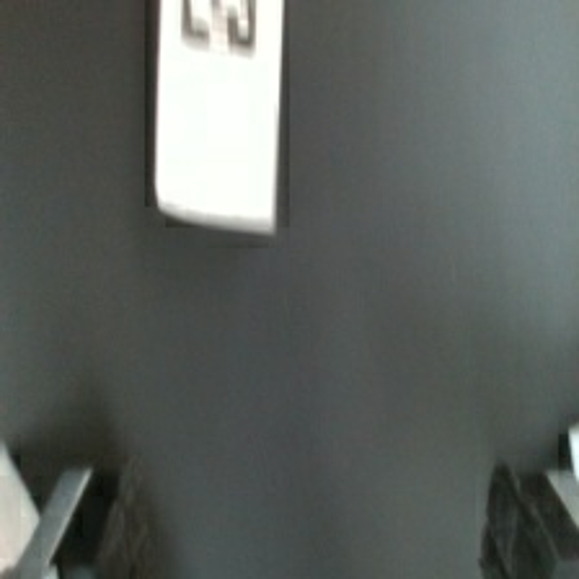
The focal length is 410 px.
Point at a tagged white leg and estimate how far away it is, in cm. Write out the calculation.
Pixel: (215, 117)
Opposite edges: (153, 113), (280, 117)
Size in the image = sqrt((280 - 153)^2 + (117 - 113)^2) = 127 px
Physical size: about 3.3 cm
Depth = focal length * physical size / size in the image = 410 * 3.3 / 127 = 10.7 cm
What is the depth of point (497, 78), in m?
0.136
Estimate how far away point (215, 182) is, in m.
0.106
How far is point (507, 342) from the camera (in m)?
0.138
